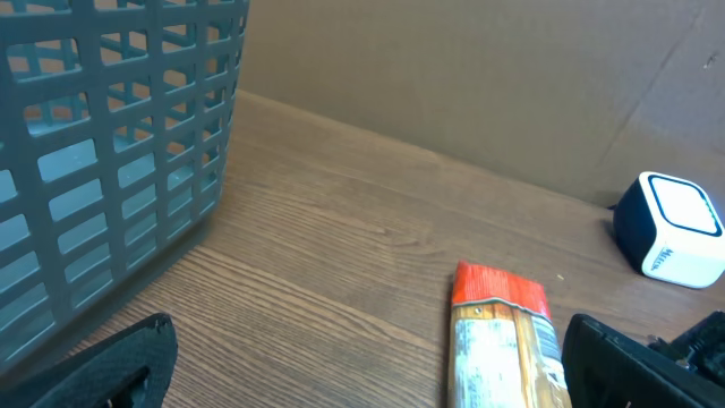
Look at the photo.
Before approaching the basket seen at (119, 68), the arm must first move 115 mm to the left and 54 mm up.
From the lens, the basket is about 173 mm away.
